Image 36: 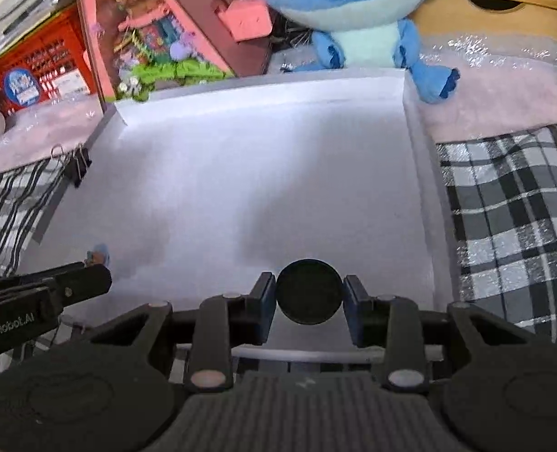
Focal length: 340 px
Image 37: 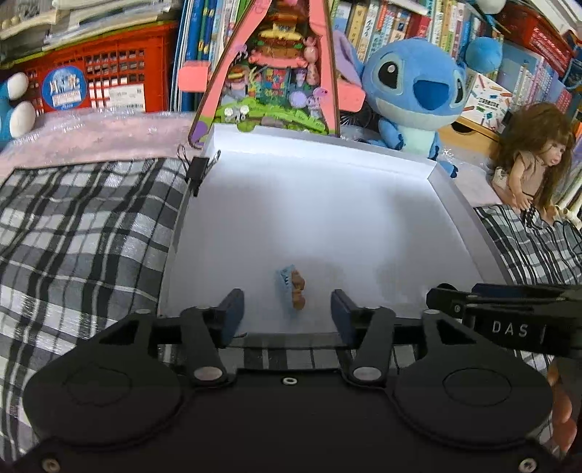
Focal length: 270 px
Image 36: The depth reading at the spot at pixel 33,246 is 23.1 centimeters.
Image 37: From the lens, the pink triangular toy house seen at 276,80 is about 27.2 centimeters away.
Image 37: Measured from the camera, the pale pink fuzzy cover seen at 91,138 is 27.1 centimeters away.
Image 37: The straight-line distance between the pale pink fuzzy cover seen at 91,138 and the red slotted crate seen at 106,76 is 10.7 centimeters.
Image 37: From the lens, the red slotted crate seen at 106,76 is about 28.3 centimeters away.
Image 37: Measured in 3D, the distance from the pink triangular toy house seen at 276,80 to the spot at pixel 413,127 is 18.7 centimeters.
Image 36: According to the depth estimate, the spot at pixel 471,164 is 22.2 centimeters from the camera.
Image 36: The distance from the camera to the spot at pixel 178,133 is 30.3 centimeters.
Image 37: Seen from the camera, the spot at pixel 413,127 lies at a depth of 31.5 centimeters.
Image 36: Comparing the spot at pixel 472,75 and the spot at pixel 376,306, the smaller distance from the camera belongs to the spot at pixel 376,306.
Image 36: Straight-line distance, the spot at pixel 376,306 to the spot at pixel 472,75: 30.1 centimeters.
